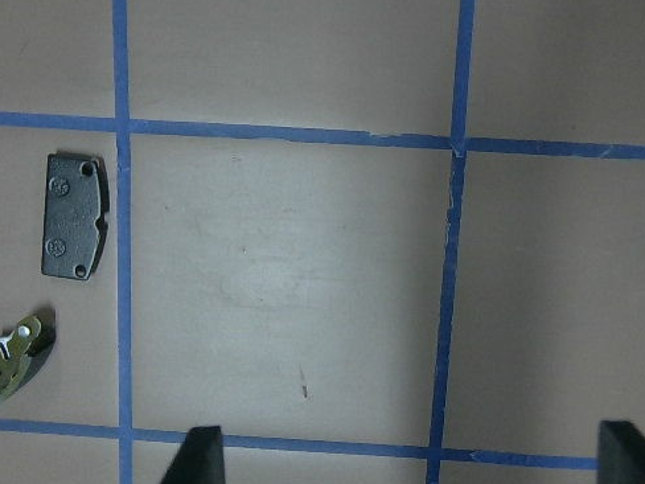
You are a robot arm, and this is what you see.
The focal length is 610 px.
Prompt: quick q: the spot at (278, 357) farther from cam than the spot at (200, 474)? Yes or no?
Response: yes

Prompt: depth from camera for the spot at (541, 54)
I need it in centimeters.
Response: Maybe 41 centimetres.

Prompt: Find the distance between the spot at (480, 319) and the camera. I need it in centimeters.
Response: Roughly 45 centimetres from the viewpoint.

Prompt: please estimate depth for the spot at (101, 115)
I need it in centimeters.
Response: 44 centimetres, roughly.

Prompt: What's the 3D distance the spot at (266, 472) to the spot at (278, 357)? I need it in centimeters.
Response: Just about 10 centimetres.

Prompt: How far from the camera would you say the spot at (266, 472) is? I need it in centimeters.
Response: About 49 centimetres.

